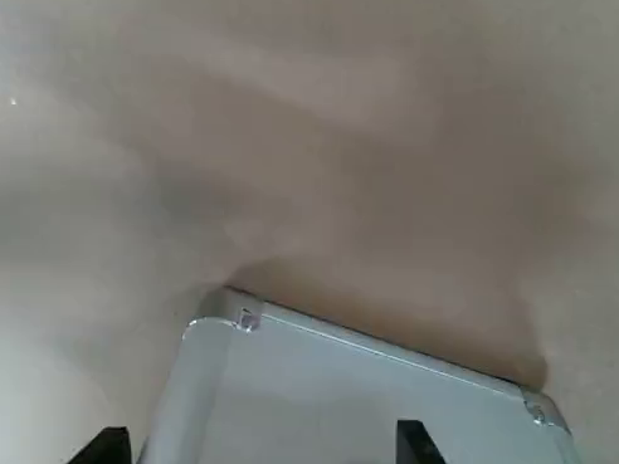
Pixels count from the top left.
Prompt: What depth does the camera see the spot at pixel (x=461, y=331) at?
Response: 194 millimeters

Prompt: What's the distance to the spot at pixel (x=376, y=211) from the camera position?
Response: 168 millimeters

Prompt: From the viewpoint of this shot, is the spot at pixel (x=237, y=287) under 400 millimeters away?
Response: Yep

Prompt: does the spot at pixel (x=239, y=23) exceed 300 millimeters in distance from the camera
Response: Nope

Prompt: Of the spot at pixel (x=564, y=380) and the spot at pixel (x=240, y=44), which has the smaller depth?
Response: The spot at pixel (x=240, y=44)

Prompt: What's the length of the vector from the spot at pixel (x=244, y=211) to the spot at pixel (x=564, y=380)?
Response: 152 millimeters

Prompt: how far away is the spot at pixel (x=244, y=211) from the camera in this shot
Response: 171 millimeters

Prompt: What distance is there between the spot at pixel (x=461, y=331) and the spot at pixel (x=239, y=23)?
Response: 138 millimeters

